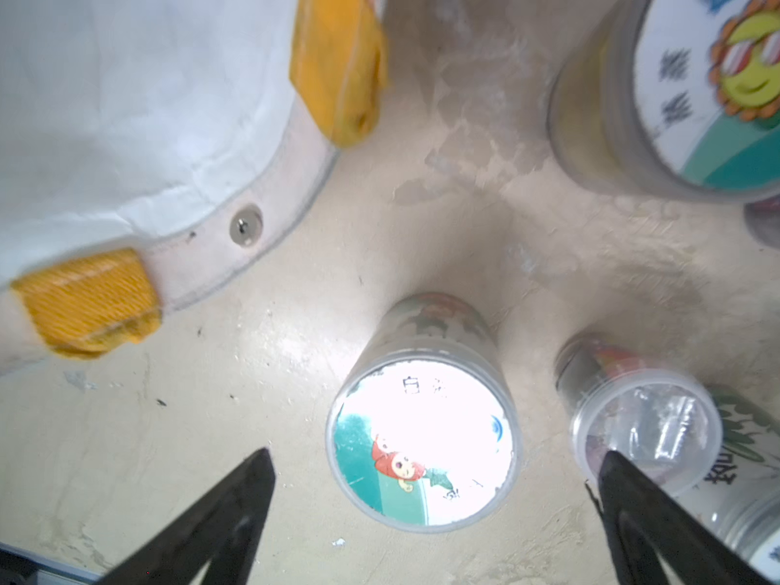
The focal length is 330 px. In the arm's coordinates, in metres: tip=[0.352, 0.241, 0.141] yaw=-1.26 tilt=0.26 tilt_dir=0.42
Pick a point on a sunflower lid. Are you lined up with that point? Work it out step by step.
Sunflower lid: pixel (762, 80)
Going straight down, the gripper lands at: (442, 400)
Error right in the image ~ 0.098 m
Error up in the image ~ 0.107 m
Image right, in the arm's axes = (cos(yaw), sin(yaw)) = (cos(-1.26), sin(-1.26)) = (0.306, -0.952)
Image up, in the arm's axes = (-sin(yaw), cos(yaw)) = (0.952, 0.306)
Move = error right * image right + error up * image up = 0.098 * (0.306, -0.952) + 0.107 * (0.952, 0.306) = (0.132, -0.061) m
New position = tip + move = (0.352, 0.241) + (0.132, -0.061) = (0.484, 0.180) m
Distance to move = sqrt(0.132**2 + (-0.061)**2) = 0.145 m
Lined up (within 0.02 m)? 0.145 >= 0.02, so no
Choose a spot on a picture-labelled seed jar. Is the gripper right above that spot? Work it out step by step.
Picture-labelled seed jar: pixel (421, 427)
Going straight down, the gripper lands at: (442, 400)
Error right in the image ~ -0.008 m
Error up in the image ~ -0.013 m
Image right, in the arm's axes = (cos(yaw), sin(yaw)) = (cos(-1.26), sin(-1.26)) = (0.306, -0.952)
Image up, in the arm's axes = (-sin(yaw), cos(yaw)) = (0.952, 0.306)
Move = error right * image right + error up * image up = -0.008 * (0.306, -0.952) + (-0.013) * (0.952, 0.306) = (-0.015, 0.004) m
New position = tip + move = (0.352, 0.241) + (-0.015, 0.004) = (0.337, 0.245) m
Distance to move = sqrt((-0.015)**2 + 0.004**2) = 0.016 m
Lined up (within 0.02 m)? 0.016 < 0.02, so yes
